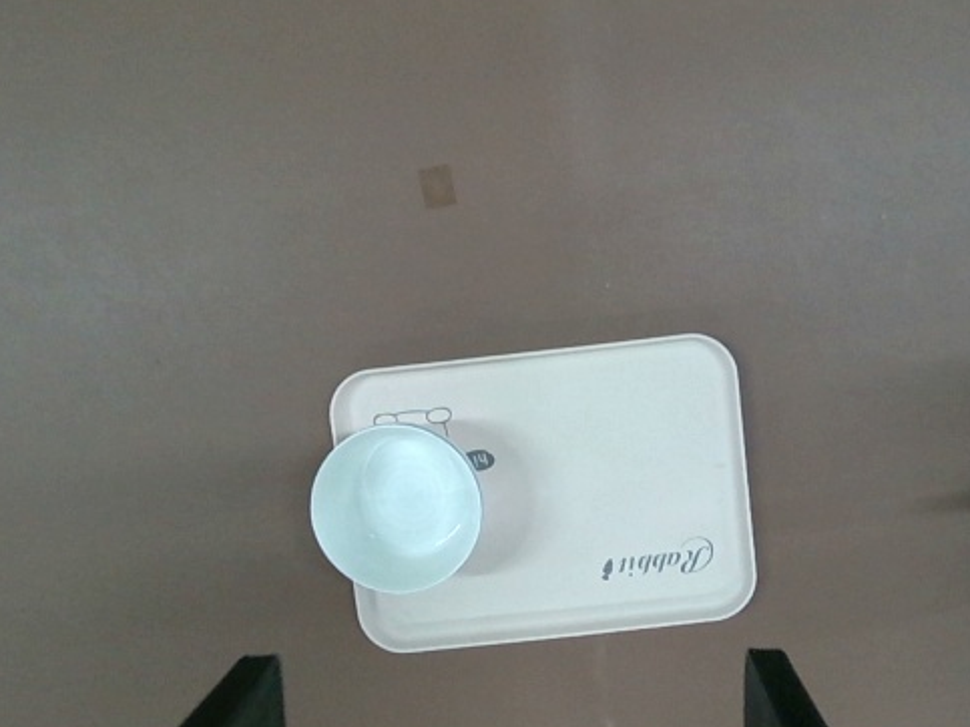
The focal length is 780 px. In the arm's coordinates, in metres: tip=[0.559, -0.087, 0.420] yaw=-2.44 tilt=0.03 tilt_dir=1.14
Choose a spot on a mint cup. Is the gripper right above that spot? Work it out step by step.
Mint cup: at (396, 509)
Spot straight below the gripper: (568, 398)
Gap right in the picture ≈ -0.128 m
Gap up in the picture ≈ -0.079 m
Picture right, in the arm's axes = (cos(yaw), sin(yaw)) = (cos(-2.44), sin(-2.44)) = (-0.764, -0.645)
Picture up, in the arm's axes = (-sin(yaw), cos(yaw)) = (0.645, -0.764)
Move = gap right · picture right + gap up · picture up = -0.128 · (-0.764, -0.645) + (-0.079) · (0.645, -0.764) = (0.047, 0.143) m
Goal = tip + move = (0.559, -0.087) + (0.047, 0.143) = (0.606, 0.056) m
Length of the move = √(0.047² + 0.143²) = 0.151 m
Lined up (within 0.02 m)? 0.151 ≥ 0.02, so no
